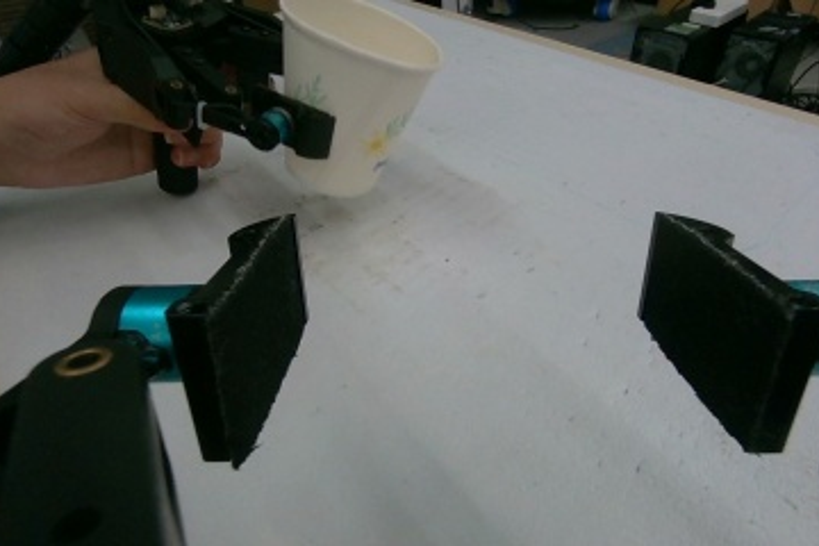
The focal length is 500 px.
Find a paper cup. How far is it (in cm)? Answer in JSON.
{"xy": [362, 62], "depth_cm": 22.1}
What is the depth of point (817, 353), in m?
0.073
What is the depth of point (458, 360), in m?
0.218
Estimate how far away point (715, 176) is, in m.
0.321
